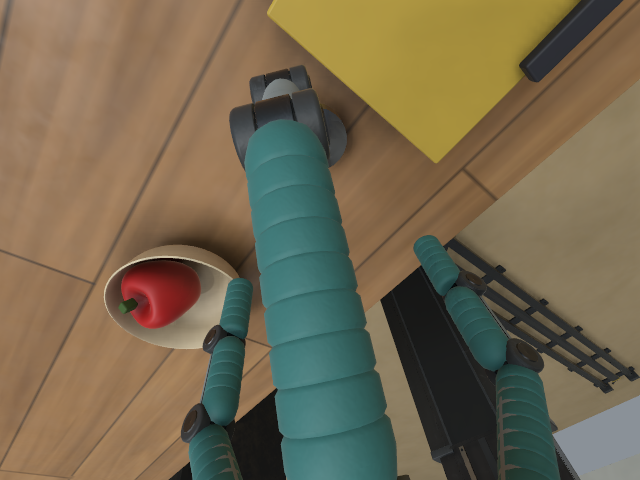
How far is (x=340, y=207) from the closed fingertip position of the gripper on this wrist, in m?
0.187

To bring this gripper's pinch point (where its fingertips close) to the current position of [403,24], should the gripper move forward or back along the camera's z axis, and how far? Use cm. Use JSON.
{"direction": "forward", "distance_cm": 1.9}

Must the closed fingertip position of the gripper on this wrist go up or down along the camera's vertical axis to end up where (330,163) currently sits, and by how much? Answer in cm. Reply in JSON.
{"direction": "up", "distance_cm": 6.4}

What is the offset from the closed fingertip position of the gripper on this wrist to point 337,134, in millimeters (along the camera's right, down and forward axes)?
(16, -86, 112)

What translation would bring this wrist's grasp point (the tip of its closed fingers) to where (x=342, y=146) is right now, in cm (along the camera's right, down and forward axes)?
(2.1, -7.8, 12.1)

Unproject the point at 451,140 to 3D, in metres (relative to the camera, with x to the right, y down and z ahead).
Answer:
(0.101, -0.076, 0.243)

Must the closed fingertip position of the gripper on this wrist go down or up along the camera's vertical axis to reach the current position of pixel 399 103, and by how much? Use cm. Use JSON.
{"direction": "up", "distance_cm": 8.6}

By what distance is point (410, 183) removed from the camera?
350 mm

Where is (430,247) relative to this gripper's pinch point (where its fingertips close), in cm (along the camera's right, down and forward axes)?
(6.3, 1.4, 0.5)

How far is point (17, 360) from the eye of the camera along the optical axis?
18.09 inches

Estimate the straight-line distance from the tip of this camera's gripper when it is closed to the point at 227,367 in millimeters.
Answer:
86

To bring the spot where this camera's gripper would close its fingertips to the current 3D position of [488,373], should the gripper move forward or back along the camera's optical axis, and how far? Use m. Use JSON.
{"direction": "back", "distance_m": 0.043}

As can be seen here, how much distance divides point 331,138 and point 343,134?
0.013 m

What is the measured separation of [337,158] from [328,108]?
0.149ft

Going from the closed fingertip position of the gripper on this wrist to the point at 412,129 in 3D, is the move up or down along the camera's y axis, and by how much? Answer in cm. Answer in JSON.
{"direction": "up", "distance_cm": 7.2}

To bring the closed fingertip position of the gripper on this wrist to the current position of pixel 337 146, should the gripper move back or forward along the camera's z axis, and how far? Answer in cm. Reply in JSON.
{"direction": "forward", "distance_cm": 11.8}

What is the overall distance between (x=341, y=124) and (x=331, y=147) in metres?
0.022

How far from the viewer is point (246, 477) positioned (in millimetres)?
1449

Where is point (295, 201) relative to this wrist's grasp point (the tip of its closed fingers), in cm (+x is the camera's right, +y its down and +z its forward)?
(-0.4, 0.3, -12.6)

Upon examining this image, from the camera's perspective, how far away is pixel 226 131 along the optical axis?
0.977ft
